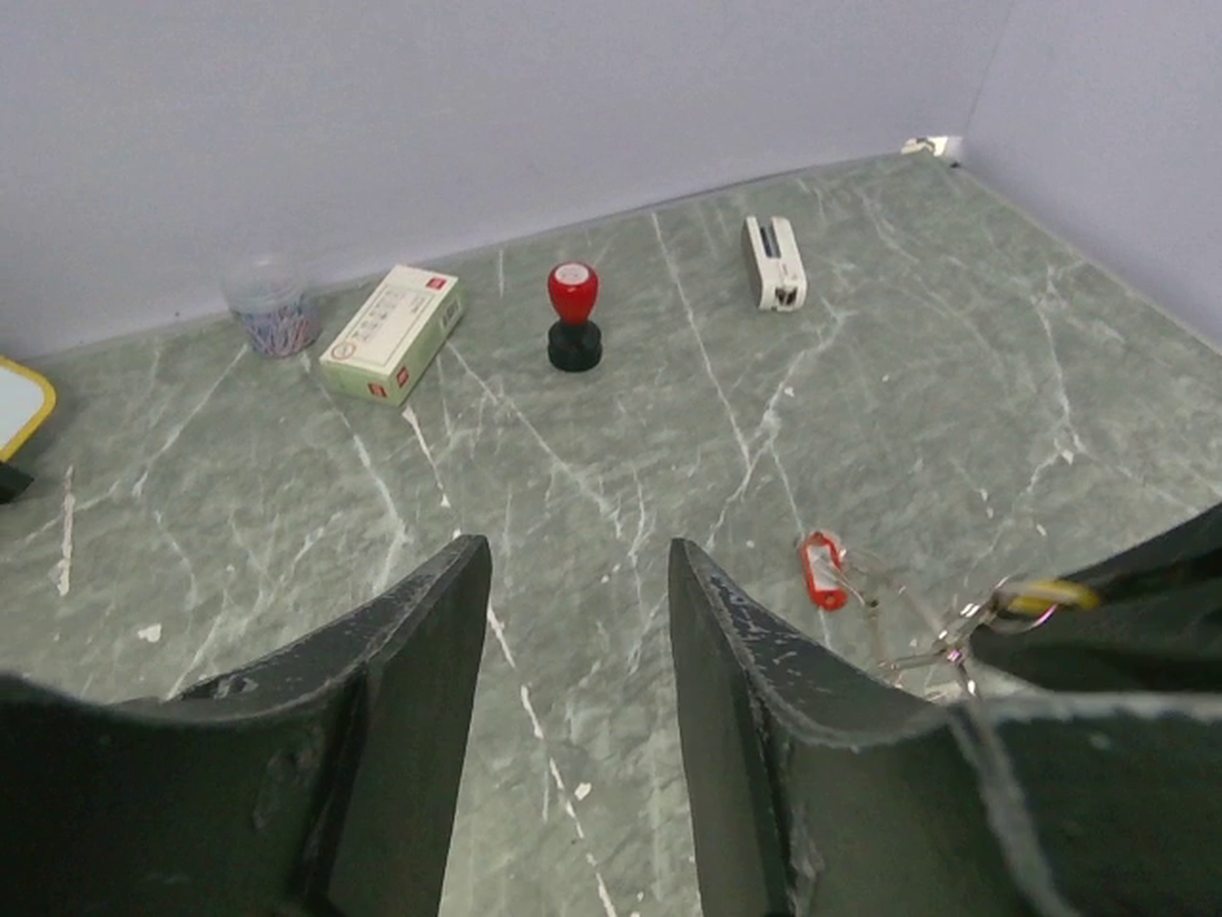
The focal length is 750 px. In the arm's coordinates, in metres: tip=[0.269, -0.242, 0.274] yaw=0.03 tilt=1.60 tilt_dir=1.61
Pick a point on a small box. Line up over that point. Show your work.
Small box: at (396, 333)
Where the gripper would land: (594, 881)
Offset right in the image ≈ -0.152 m
Offset up in the image ≈ 0.335 m
Image right, in the arm's axes = (cos(yaw), sin(yaw)) = (cos(0.03), sin(0.03)) = (1.000, 0.030)
Image up, in the arm's axes = (-sin(yaw), cos(yaw)) = (-0.030, 1.000)
Move = offset right × image right + offset up × image up = -0.152 × (1.000, 0.030) + 0.335 × (-0.030, 1.000) = (-0.162, 0.330) m
New position = tip + move = (0.269, -0.242) + (-0.162, 0.330) = (0.107, 0.088) m
Length of the move = √((-0.162)² + 0.330²) = 0.368 m
Lined up to begin with (within 0.02 m)? 0.368 ≥ 0.02, so no
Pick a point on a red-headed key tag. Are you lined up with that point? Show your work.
Red-headed key tag: at (821, 553)
Where the gripper would land: (594, 881)
Offset right in the image ≈ 0.132 m
Offset up in the image ≈ 0.179 m
Image right, in the arm's axes = (cos(yaw), sin(yaw)) = (cos(0.03), sin(0.03)) = (1.000, 0.030)
Image up, in the arm's axes = (-sin(yaw), cos(yaw)) = (-0.030, 1.000)
Move = offset right × image right + offset up × image up = 0.132 × (1.000, 0.030) + 0.179 × (-0.030, 1.000) = (0.127, 0.183) m
New position = tip + move = (0.269, -0.242) + (0.127, 0.183) = (0.396, -0.059) m
Length of the move = √(0.127² + 0.183²) = 0.223 m
Lined up (within 0.02 m)? 0.223 ≥ 0.02, so no
